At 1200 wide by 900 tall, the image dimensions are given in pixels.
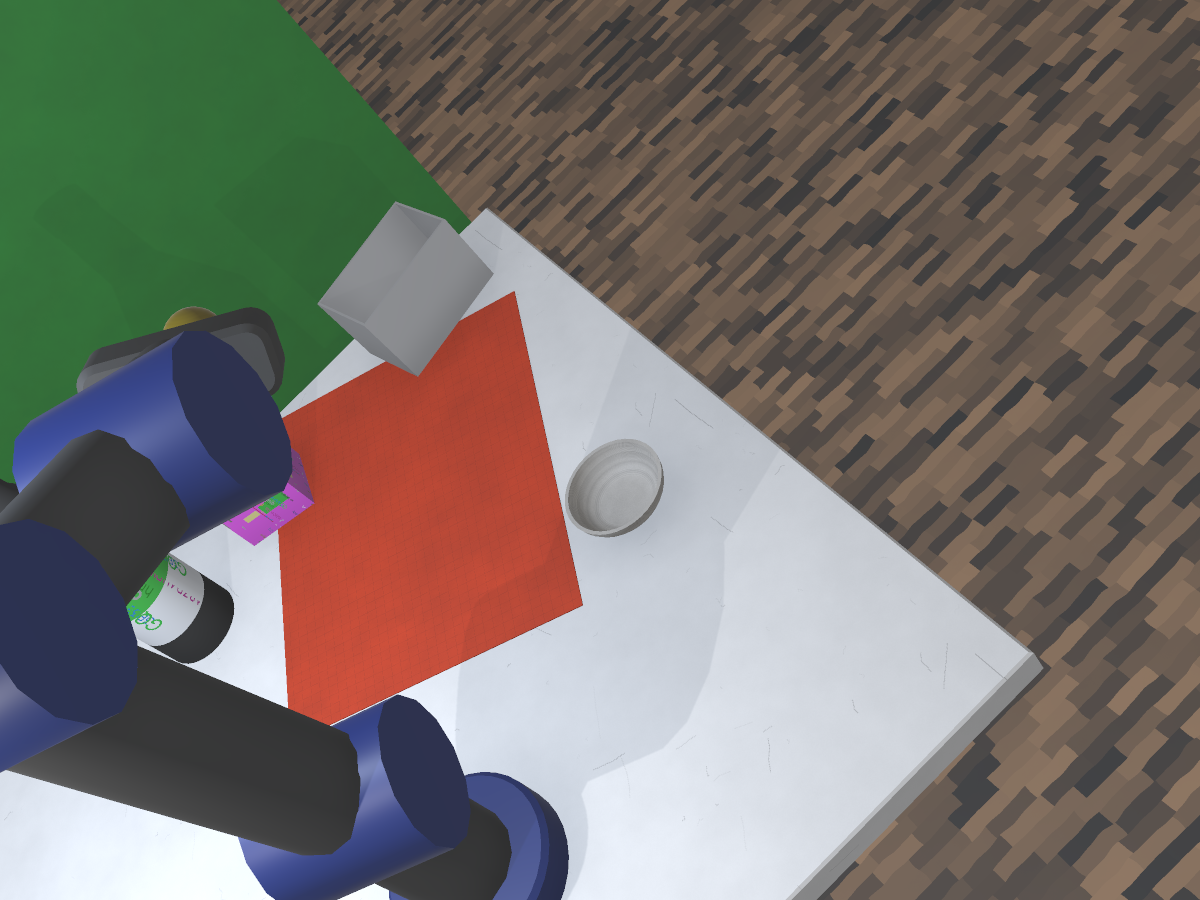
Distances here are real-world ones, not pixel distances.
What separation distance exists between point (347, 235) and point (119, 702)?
114.9 centimetres

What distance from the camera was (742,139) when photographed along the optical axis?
2206mm

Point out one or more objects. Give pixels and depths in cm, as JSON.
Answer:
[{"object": "bin", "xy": [415, 294], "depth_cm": 129.4}]

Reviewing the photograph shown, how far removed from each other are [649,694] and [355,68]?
82.96 inches

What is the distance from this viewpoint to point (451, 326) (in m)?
1.336

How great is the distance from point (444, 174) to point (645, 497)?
1533 millimetres

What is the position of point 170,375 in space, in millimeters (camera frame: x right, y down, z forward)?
(-219, -38, 736)

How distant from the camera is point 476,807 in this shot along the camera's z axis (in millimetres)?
970

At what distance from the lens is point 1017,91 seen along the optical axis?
198.8cm

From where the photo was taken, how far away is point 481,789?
3.338 ft

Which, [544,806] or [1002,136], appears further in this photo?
[1002,136]

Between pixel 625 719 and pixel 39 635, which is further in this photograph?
pixel 625 719

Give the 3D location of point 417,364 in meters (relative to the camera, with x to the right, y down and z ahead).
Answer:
(-0.167, -0.078, 1.323)

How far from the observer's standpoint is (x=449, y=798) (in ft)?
2.947

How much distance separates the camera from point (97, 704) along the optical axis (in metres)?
0.642

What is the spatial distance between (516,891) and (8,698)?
44.8 cm

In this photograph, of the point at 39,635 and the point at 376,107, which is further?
the point at 376,107

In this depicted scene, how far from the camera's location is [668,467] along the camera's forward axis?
3.709 ft
